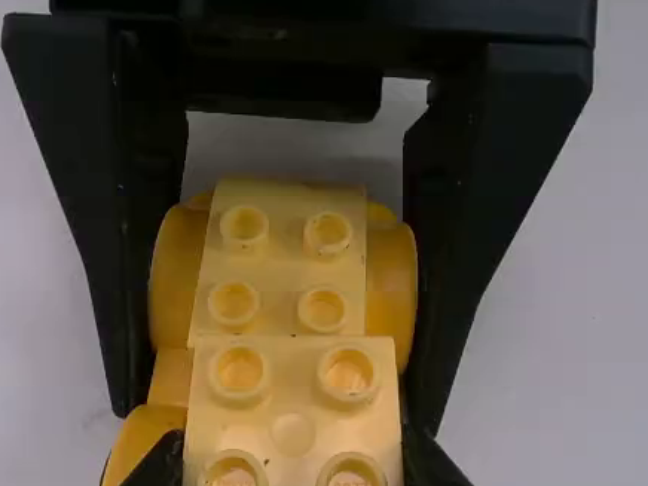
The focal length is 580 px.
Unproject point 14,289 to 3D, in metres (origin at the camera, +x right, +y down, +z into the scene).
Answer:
(-0.081, 0.012, 0.147)

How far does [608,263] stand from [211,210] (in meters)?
0.11

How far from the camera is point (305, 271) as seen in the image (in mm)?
109

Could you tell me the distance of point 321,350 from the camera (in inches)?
3.61

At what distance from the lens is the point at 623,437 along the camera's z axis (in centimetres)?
14.1

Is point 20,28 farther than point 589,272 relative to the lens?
No

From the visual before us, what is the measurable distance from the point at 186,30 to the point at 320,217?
42 millimetres

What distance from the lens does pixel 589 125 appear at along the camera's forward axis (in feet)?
0.63

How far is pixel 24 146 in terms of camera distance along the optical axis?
170 millimetres

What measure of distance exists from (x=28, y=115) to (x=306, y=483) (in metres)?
0.07

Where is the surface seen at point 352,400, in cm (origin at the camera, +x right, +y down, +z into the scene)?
(0.4, 2.3, 8.5)

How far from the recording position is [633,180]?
7.15 inches

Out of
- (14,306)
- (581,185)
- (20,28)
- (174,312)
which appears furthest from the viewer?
(581,185)

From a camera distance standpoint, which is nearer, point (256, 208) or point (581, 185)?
point (256, 208)

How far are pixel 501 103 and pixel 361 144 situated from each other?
0.09 m

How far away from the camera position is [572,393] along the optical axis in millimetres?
145

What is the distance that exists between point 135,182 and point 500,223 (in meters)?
0.07

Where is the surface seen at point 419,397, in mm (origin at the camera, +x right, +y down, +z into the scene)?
(19, 31, 118)

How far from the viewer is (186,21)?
0.10m

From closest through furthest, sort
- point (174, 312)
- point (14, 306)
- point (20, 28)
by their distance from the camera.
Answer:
point (20, 28) → point (174, 312) → point (14, 306)

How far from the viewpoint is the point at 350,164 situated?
17.6 cm

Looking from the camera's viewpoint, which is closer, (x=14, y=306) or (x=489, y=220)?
(x=489, y=220)

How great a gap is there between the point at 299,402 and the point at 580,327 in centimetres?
9.8
